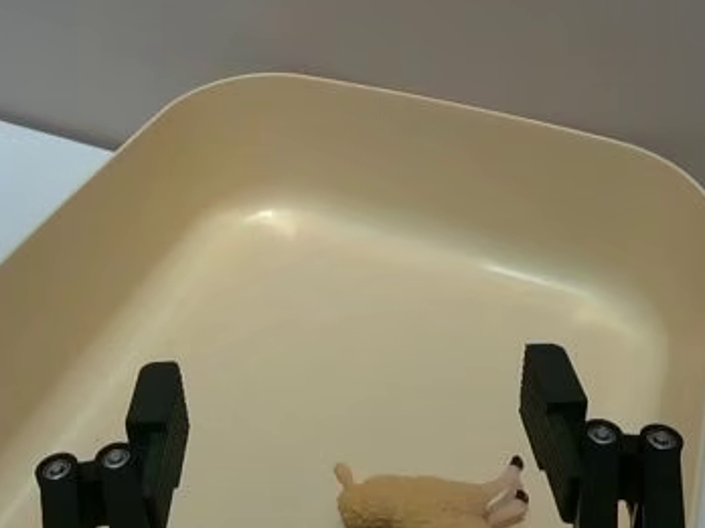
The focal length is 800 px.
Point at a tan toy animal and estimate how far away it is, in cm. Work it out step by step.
Pixel: (387, 506)
Opposite edges: (338, 510), (526, 504)
Span in the image = sqrt((526 - 338)^2 + (510 - 504)^2) = 188 px
Actual span ≈ 7.0 cm
Distance = focal length * actual span / span in the image = 800 * 7.0 / 188 = 29.8 cm
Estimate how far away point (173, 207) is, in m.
0.39
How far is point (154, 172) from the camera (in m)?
0.37
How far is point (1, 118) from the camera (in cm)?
51.6
